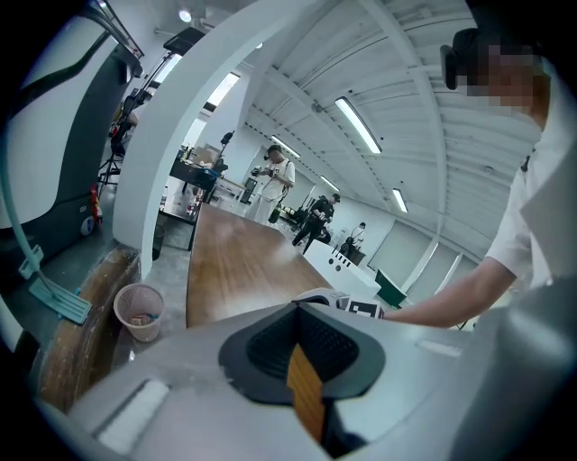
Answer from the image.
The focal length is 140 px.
which farther the surface at (368,280) vs the surface at (355,157)	The surface at (355,157).
the tabletop located at (226,262) camera range	1.3 ft.
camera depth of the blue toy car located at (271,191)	Not found.
